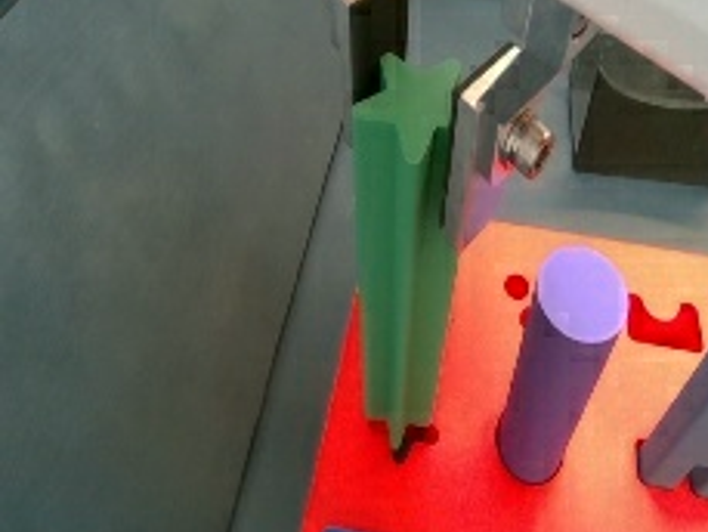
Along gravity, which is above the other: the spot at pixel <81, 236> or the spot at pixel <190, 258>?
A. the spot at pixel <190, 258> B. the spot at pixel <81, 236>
B.

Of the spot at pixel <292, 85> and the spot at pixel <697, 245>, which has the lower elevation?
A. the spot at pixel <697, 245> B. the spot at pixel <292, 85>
A.

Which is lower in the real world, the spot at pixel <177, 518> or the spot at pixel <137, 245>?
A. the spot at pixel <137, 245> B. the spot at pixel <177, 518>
B.

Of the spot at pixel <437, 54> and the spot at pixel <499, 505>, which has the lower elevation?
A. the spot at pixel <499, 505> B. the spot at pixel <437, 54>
B.

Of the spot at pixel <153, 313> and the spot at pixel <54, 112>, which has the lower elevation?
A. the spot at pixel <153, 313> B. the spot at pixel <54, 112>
A.

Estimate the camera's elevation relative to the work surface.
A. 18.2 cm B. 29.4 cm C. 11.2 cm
B.

